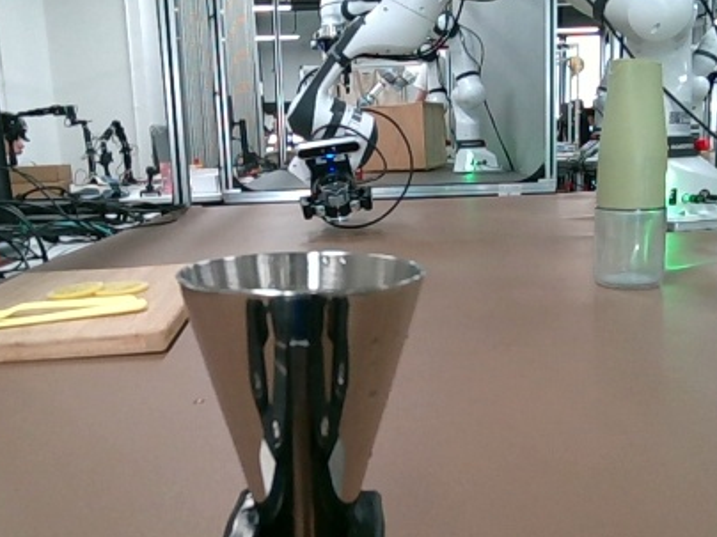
For the point at (304, 116) and the point at (352, 505), how much farther from the camera is the first? (in inches)
Answer:
Around 43.2 inches
The point at (265, 474) is how far from the camera? (in inches)
Answer:
Around 5.0 inches
I'd like the distance from the camera to the point at (103, 229). (in inches)
Answer:
Around 54.2 inches
